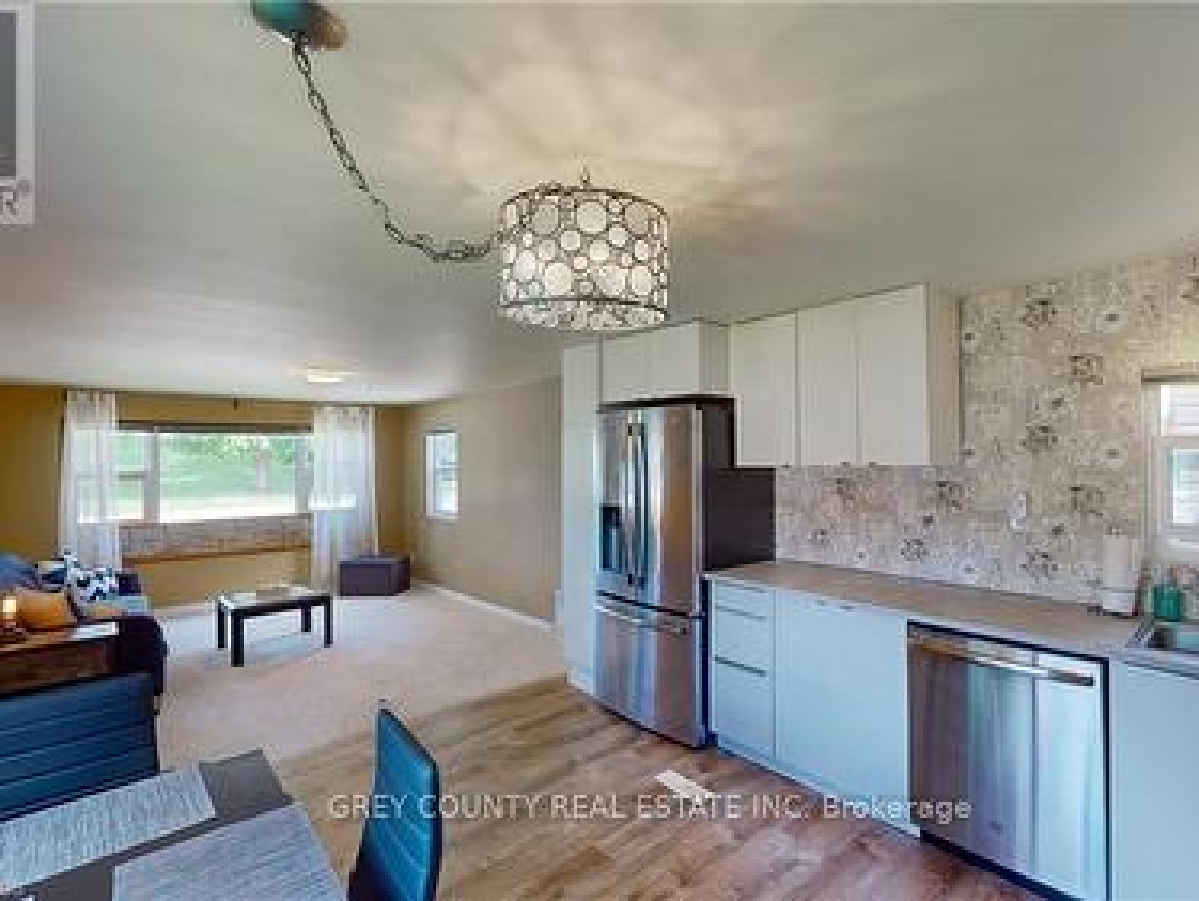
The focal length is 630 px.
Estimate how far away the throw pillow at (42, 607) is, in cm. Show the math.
Opposite edges: (16, 615), (76, 615)
True size ≈ 33.3 cm
Apparent size = 76 − 16 = 60 px
Distance from the camera = focal length × true size / apparent size = 630 × 33.3 / 60 = 349.6 cm
